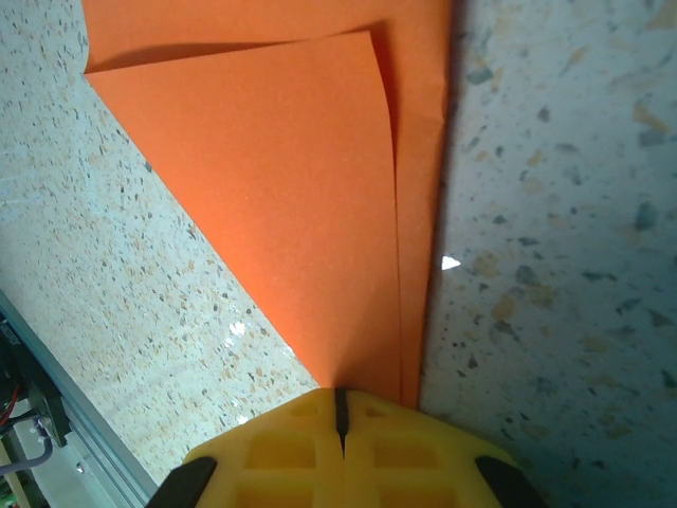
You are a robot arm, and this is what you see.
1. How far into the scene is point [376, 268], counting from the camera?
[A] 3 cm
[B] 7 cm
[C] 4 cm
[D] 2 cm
B
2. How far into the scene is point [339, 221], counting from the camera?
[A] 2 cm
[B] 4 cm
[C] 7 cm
C
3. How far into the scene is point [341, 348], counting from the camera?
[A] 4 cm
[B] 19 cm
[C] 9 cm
C
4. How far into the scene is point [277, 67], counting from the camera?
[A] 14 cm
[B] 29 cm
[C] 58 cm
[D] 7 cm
D
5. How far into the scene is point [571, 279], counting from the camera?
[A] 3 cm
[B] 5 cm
B
